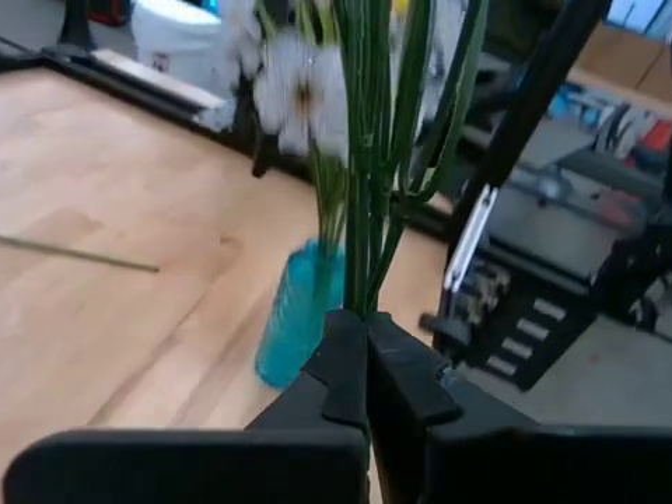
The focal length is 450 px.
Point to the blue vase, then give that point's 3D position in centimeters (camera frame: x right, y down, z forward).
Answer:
(294, 321), at (-3.3, 5.5, 36.0)

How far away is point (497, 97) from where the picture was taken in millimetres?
612

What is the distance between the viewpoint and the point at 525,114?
1.940 ft

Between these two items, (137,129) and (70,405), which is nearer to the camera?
(70,405)

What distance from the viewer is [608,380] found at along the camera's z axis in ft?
6.853

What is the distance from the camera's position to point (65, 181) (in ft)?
1.726

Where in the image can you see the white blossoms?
[298, 86]

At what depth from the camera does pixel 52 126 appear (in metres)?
0.603

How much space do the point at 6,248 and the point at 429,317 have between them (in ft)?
1.503

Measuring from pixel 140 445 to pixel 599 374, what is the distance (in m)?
2.464

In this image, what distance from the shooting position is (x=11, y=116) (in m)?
0.584

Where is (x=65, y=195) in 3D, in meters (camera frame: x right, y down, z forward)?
(-0.314, -0.066, 0.509)

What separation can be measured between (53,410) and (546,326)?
2.137 feet

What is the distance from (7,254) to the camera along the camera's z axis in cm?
41.3

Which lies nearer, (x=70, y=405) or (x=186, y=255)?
(x=70, y=405)

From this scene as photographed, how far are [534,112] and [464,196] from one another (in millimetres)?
146

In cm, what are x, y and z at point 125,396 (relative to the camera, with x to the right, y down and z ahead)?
(-16.9, 11.6, 35.3)

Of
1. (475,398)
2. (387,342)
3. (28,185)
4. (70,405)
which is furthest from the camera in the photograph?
(28,185)

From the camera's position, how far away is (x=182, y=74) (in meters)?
2.554
